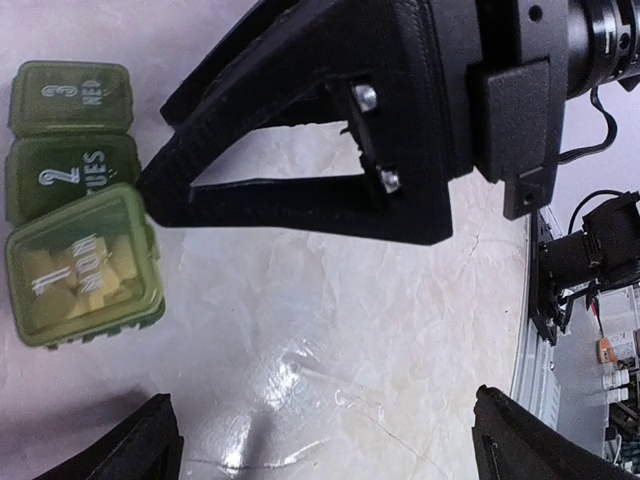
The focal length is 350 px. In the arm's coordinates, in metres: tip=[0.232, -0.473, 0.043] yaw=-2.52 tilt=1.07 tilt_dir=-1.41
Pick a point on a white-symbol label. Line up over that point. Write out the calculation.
White-symbol label: at (47, 177)
Spot straight below the gripper: (266, 412)
Gap right in the image ≈ -0.088 m
Gap up in the image ≈ 0.053 m
Image right, in the arm's axes = (cos(yaw), sin(yaw)) = (cos(-2.52), sin(-2.52)) = (-0.813, -0.582)
Image up, in the arm's axes = (-sin(yaw), cos(yaw)) = (0.582, -0.813)
Move = gap right × image right + gap up × image up = -0.088 × (-0.813, -0.582) + 0.053 × (0.582, -0.813) = (0.102, 0.008) m
New position = tip + move = (0.232, -0.473) + (0.102, 0.008) = (0.334, -0.465) m
Length of the move = √(0.102² + 0.008²) = 0.102 m
Lined up before moving (within 0.02 m)? 0.102 ≥ 0.02, so no
